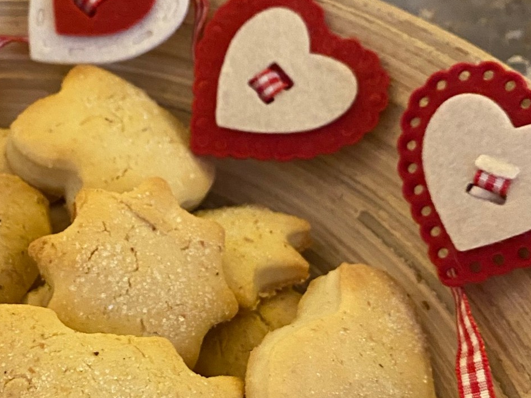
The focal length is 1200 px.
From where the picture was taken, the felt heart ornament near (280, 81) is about 30.6 cm away.
